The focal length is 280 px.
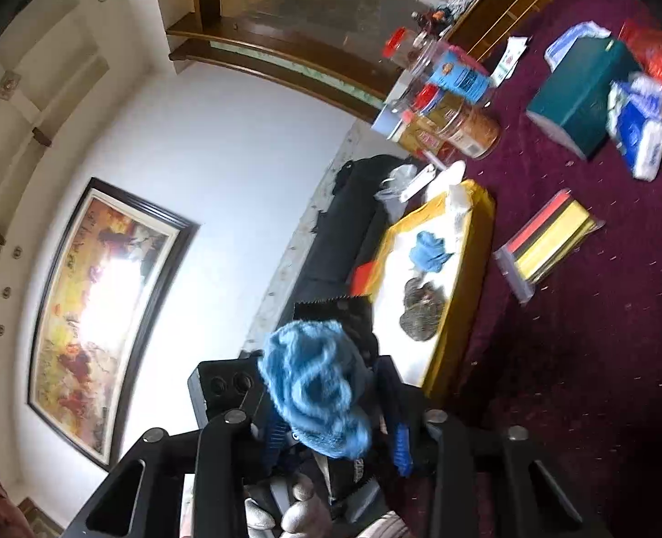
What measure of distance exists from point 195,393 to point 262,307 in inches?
55.63

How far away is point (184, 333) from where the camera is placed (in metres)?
1.486

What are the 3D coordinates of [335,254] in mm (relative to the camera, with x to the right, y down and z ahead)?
(25, -77, 1458)

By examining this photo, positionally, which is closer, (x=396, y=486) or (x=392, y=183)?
(x=396, y=486)

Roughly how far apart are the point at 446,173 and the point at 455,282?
316mm

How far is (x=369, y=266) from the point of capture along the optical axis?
1.170 meters

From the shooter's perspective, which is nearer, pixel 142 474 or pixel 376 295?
pixel 142 474

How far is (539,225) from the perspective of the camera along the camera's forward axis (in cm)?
19.2

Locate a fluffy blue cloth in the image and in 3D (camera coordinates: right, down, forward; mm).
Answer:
(317, 388), at (-4, 36, 80)

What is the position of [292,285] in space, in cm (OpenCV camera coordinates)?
(-22.5, 9.3, 162.8)

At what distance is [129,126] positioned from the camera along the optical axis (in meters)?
1.471

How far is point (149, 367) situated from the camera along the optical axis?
140.8cm

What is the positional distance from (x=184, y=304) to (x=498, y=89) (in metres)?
1.725

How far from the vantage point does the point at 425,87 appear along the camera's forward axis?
13.64 inches

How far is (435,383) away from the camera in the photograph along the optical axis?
0.235 metres

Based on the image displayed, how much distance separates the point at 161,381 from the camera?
141.6cm

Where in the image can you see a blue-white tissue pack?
(640, 133)

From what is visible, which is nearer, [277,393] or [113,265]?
[277,393]

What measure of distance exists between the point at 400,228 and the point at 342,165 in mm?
1410
